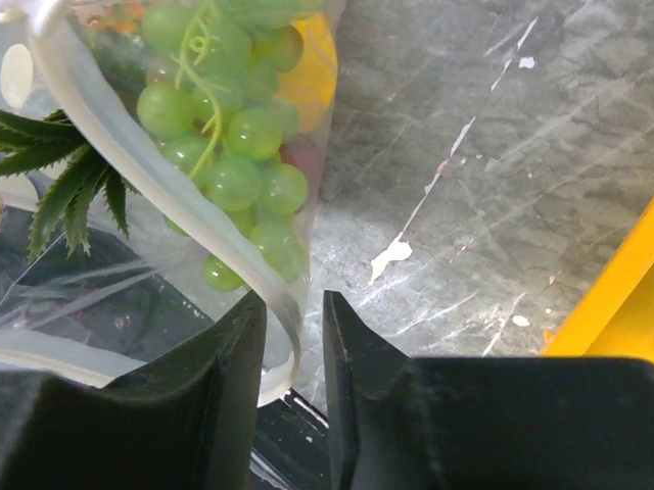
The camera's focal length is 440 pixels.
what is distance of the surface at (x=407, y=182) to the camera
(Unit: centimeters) 27.3 centimeters
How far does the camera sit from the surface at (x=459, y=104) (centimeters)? 25.7 centimeters
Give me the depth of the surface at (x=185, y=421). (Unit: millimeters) 57 millimeters
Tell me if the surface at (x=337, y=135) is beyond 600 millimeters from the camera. no
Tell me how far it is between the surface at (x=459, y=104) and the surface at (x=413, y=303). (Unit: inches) 4.8 inches
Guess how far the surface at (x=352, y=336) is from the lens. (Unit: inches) 3.9 inches
